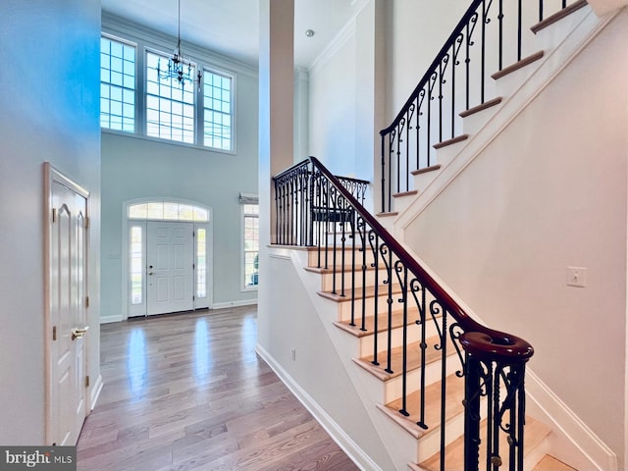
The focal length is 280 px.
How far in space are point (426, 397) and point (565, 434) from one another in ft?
3.11

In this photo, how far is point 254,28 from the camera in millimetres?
5848

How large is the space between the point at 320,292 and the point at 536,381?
5.61 ft

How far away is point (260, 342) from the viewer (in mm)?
3789

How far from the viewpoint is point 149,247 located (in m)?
5.78

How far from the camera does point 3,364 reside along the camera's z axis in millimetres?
1151

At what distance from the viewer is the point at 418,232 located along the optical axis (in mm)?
2945

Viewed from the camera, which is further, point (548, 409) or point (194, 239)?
point (194, 239)

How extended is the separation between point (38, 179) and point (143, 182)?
4.69 metres

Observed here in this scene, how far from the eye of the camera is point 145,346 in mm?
4086

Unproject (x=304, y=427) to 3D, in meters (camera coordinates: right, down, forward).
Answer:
(-0.08, 1.63, 2.35)

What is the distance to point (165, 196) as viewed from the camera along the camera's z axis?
5.90 metres

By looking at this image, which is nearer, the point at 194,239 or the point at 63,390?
the point at 63,390

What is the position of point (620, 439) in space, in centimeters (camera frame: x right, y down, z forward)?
(182, 121, 164)

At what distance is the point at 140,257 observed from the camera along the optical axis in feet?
18.8

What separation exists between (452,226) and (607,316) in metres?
1.18

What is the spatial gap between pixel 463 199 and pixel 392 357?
1520mm

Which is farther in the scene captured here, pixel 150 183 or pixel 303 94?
pixel 303 94

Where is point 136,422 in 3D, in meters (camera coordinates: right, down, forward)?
(-1.53, 1.62, 2.39)

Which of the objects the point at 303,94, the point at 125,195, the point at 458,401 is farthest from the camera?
the point at 303,94

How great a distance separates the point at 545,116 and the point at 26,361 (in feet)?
11.3

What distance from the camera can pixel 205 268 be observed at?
20.8ft

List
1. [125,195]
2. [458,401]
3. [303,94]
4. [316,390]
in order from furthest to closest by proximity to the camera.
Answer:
1. [303,94]
2. [125,195]
3. [316,390]
4. [458,401]
